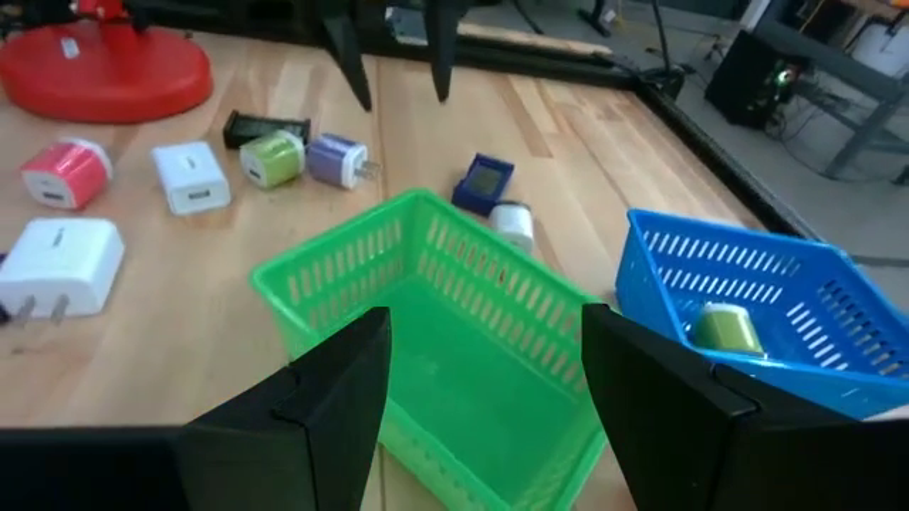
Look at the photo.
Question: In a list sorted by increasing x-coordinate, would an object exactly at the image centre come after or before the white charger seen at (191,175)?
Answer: after

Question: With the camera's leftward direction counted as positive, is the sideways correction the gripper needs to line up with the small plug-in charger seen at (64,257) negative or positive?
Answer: positive

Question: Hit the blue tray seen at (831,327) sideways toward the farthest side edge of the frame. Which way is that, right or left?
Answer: left

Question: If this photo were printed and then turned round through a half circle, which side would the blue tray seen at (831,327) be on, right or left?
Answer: left

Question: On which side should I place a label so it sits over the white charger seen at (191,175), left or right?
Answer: left

